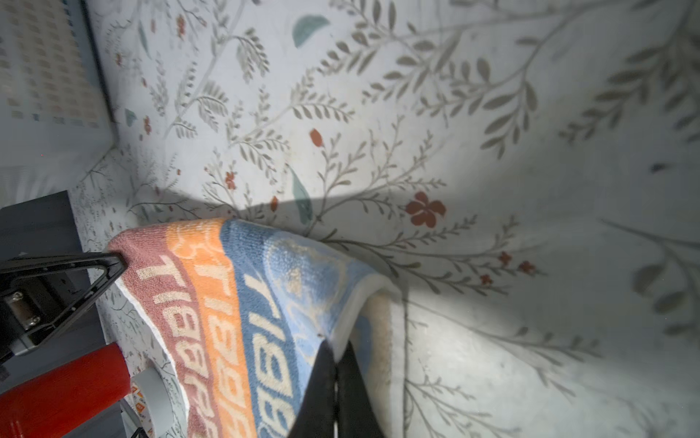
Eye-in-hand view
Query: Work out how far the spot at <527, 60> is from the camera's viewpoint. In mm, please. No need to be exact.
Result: Roughly 75 millimeters from the viewpoint.
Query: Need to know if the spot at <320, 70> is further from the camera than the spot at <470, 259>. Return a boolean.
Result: true
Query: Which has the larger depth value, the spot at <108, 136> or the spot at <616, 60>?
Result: The more distant is the spot at <108, 136>.
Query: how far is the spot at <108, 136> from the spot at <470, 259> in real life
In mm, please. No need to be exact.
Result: About 382 millimeters.
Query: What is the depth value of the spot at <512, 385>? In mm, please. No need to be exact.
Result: Looks like 93 millimeters.
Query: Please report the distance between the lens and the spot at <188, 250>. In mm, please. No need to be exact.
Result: 193 millimeters.
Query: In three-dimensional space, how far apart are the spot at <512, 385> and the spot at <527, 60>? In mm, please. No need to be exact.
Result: Roughly 107 millimeters.
